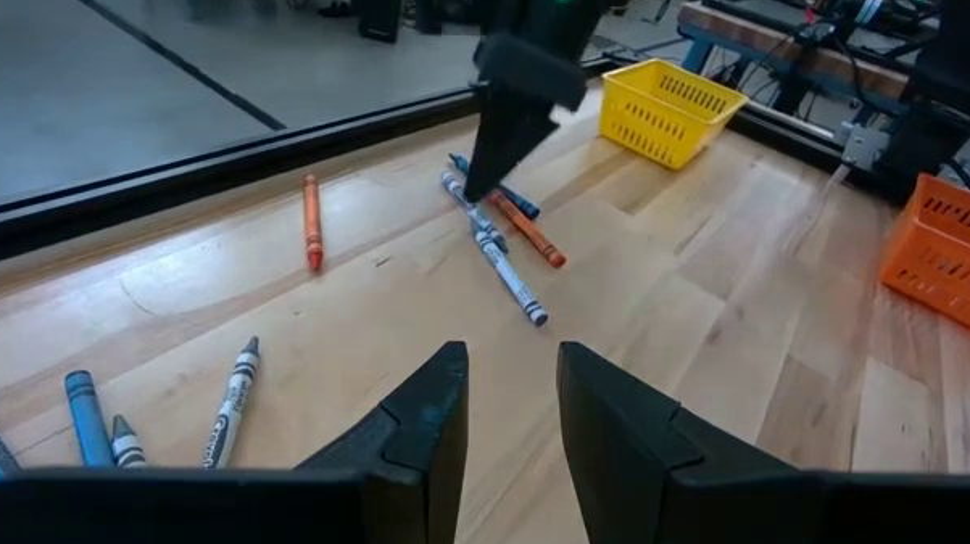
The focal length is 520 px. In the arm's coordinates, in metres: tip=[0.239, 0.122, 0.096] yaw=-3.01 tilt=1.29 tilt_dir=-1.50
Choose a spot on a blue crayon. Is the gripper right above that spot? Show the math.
Blue crayon: pixel (89, 427)
Where the gripper would land: below the picture
Gap right in the picture ≈ -0.128 m
Gap up in the picture ≈ 0.040 m
Picture right, in the arm's axes = (cos(yaw), sin(yaw)) = (cos(-3.01), sin(-3.01)) = (-0.991, -0.131)
Picture up, in the arm's axes = (-sin(yaw), cos(yaw)) = (0.131, -0.991)
Move = gap right × picture right + gap up × picture up = -0.128 × (-0.991, -0.131) + 0.040 × (0.131, -0.991) = (0.132, -0.023) m
New position = tip + move = (0.239, 0.122) + (0.132, -0.023) = (0.371, 0.099) m
Length of the move = √(0.132² + (-0.023)²) = 0.134 m
Lined up (within 0.02 m)? 0.134 ≥ 0.02, so no
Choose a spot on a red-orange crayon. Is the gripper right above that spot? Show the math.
Red-orange crayon: pixel (497, 198)
Where the gripper would land: below the picture
Gap right in the picture ≈ 0.028 m
Gap up in the picture ≈ 0.261 m
Picture right, in the arm's axes = (cos(yaw), sin(yaw)) = (cos(-3.01), sin(-3.01)) = (-0.991, -0.131)
Picture up, in the arm's axes = (-sin(yaw), cos(yaw)) = (0.131, -0.991)
Move = gap right × picture right + gap up × picture up = 0.028 × (-0.991, -0.131) + 0.261 × (0.131, -0.991) = (0.006, -0.262) m
New position = tip + move = (0.239, 0.122) + (0.006, -0.262) = (0.245, -0.140) m
Length of the move = √(0.006² + (-0.262)²) = 0.262 m
Lined up (within 0.02 m)? 0.262 ≥ 0.02, so no
